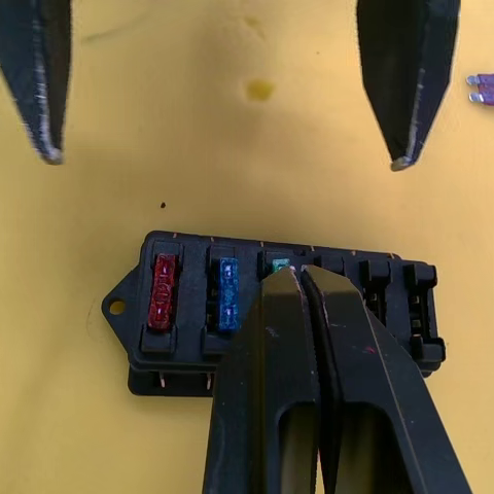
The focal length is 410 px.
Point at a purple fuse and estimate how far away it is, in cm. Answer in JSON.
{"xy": [493, 95], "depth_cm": 19.4}
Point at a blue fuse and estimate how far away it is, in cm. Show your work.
Pixel: (227, 278)
Edge pixels: (228, 257), (228, 330)
Apparent size = 330 - 257 = 73 px
Actual size ≈ 2.0 cm
Distance from the camera = focal length × actual size / apparent size = 410 × 2.0 / 73 = 11.2 cm
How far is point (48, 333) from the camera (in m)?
0.120
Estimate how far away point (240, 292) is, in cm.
11.1
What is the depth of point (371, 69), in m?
0.105
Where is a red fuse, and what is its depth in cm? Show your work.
Pixel: (166, 261)
Edge pixels: (158, 330), (166, 254)
Apparent size = √((166 - 158)² + (330 - 254)²) = 76 px
Actual size ≈ 2.0 cm
Distance from the camera = focal length × actual size / apparent size = 410 × 2.0 / 76 = 10.8 cm
